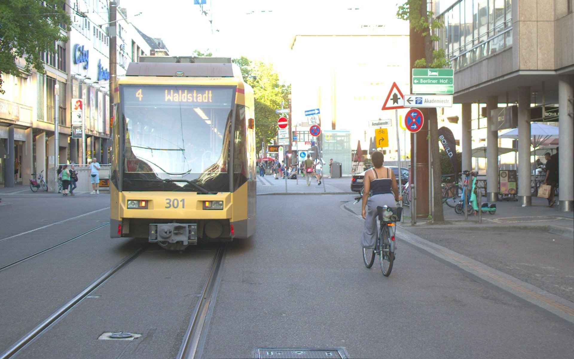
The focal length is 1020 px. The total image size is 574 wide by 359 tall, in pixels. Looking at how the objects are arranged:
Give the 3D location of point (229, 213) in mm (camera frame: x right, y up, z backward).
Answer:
(-875, -586, -15990)

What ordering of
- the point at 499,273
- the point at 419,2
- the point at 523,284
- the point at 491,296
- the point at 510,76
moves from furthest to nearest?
the point at 510,76 → the point at 419,2 → the point at 499,273 → the point at 523,284 → the point at 491,296

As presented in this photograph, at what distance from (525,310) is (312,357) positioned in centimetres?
372

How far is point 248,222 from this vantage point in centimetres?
1668

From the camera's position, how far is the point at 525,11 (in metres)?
28.3

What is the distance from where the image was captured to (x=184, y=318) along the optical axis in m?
10.3

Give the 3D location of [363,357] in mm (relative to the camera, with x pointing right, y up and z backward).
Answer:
(633, -1440, -8199)

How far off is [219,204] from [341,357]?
7.98 metres

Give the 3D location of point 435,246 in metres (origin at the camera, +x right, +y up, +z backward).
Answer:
(2.93, -1.36, -19.99)

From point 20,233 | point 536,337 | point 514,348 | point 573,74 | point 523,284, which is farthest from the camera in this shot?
point 573,74

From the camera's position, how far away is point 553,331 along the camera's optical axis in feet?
31.8

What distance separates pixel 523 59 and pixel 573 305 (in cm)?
1777

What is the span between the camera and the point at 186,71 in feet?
56.2

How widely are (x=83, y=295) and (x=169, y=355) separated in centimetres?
409

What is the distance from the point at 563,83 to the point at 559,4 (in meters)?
3.89

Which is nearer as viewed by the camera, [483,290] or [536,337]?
[536,337]

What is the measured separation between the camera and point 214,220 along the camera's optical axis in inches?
628

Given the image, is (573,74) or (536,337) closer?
(536,337)

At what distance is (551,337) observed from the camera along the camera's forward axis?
30.5ft

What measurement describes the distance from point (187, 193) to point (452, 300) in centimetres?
563

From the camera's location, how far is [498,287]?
13.3m

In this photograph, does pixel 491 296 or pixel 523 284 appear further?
pixel 523 284

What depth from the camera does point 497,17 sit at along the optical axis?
107 ft
